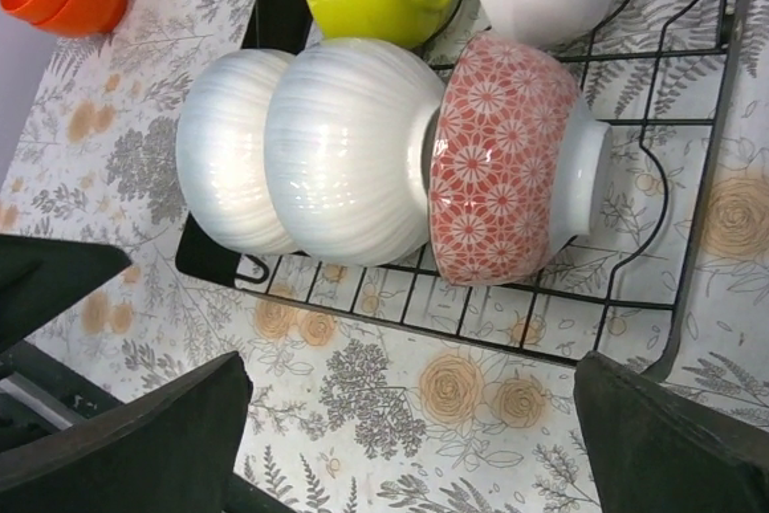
<question>If we only count the gripper's forward direction, how far is the white bowl at [358, 93] from the fingertips? Use inches.</question>
<answer>Around 5.7 inches.</answer>
<question>Would a 5 inches advance of the TCP along its approach vector fall short of the yellow-green bowl at [385, 4]? (yes/no)</question>
<answer>Yes.</answer>
<question>State the lateral offset of the white bowl at [358, 93] with respect to the gripper tips. Use inches.</question>
<answer>Left: 0.9 inches.</answer>
<question>Left of the end effector or right of it, where's the yellow-green bowl at [385, 4]?</question>
<answer>Left.</answer>
